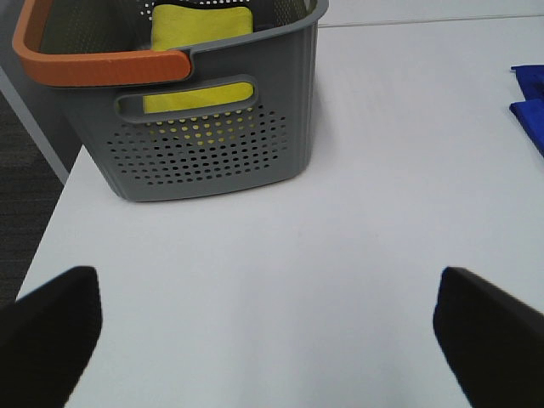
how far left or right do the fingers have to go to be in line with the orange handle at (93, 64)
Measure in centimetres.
left 12.5cm
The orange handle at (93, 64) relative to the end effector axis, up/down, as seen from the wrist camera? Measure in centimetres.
up 4.6cm
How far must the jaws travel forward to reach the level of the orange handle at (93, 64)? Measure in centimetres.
22.0cm
